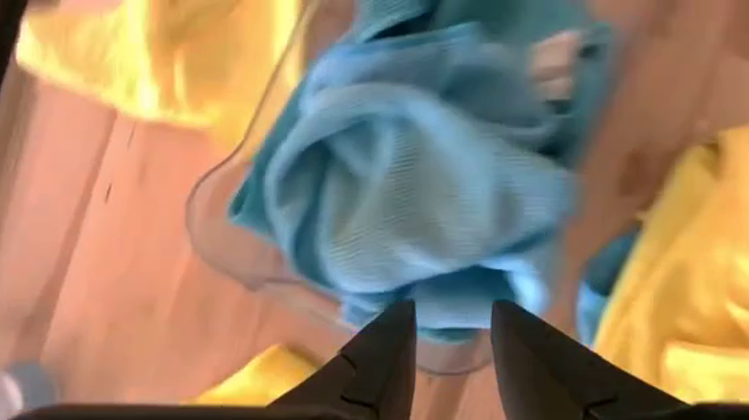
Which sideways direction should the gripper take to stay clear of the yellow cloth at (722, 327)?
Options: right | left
left
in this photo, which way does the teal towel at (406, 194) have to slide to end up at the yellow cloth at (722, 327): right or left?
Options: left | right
right
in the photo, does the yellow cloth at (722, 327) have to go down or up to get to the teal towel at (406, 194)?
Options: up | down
up
